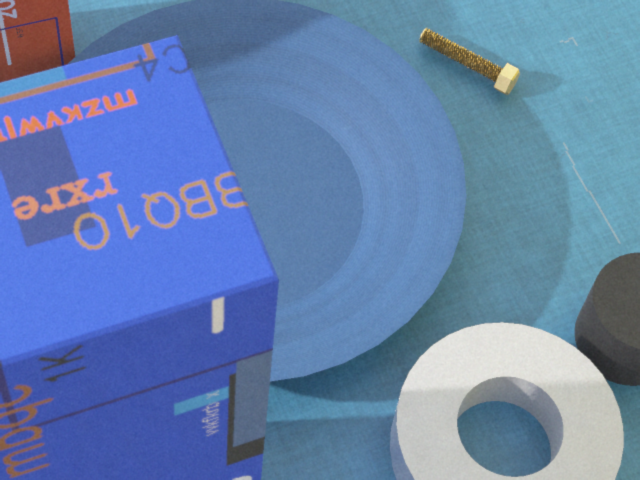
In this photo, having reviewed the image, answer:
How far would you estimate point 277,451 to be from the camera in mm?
462

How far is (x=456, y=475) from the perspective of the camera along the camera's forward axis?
17.39 inches

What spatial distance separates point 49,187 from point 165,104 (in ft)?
0.089

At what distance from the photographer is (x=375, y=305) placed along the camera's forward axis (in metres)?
0.471

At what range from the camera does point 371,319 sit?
0.467 m

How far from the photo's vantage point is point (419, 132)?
0.502 meters

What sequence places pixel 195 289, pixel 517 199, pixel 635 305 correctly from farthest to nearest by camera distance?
pixel 517 199 → pixel 635 305 → pixel 195 289

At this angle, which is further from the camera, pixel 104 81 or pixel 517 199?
pixel 517 199

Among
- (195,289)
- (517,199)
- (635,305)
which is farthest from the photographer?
(517,199)

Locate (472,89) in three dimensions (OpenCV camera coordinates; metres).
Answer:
(0.053, -0.053, 0.532)

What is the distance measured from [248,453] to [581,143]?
0.753ft

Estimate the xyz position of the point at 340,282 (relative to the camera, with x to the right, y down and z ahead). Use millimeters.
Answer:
(7, 14, 484)

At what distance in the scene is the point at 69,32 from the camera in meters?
0.502

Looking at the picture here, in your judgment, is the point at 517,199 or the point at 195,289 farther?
the point at 517,199

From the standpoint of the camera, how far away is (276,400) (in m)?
0.470

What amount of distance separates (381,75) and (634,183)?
3.70 inches

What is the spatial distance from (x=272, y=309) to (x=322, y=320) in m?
0.196

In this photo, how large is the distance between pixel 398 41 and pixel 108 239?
28.9 centimetres

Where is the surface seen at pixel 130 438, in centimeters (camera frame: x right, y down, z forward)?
(-3.8, 4.0, 30.4)

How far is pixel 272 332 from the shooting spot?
0.285 metres

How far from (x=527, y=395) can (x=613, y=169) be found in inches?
3.81

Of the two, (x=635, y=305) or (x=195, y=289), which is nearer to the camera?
(x=195, y=289)

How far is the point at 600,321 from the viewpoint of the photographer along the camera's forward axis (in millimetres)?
461
